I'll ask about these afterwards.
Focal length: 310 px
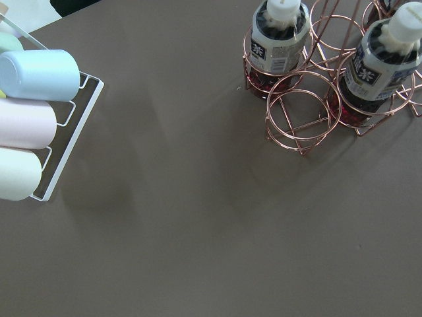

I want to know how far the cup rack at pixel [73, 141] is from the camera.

0.525 m

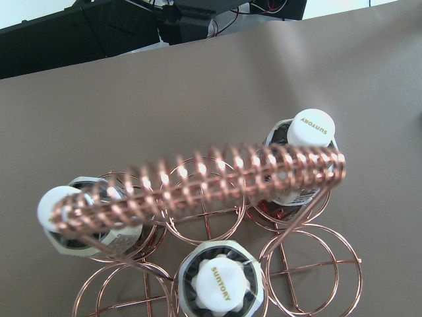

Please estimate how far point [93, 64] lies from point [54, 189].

0.331 m

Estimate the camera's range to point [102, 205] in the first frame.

0.499 m

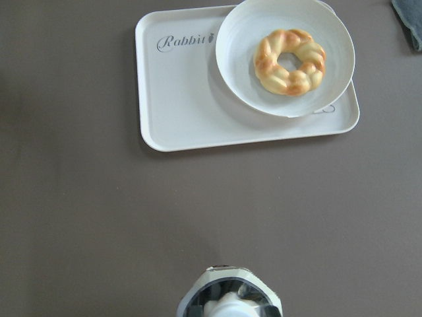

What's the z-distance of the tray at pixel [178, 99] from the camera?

0.452 m

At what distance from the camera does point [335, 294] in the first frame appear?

0.425 m

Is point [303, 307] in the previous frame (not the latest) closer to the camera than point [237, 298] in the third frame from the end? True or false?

true

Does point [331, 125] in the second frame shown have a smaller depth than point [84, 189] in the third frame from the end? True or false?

true

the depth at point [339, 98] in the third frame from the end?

0.362 m

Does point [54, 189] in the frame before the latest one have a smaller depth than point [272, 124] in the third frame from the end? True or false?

true

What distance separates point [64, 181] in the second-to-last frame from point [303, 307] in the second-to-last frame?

0.355 m

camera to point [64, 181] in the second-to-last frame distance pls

0.429 m

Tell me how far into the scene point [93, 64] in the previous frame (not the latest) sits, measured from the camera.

0.492 m

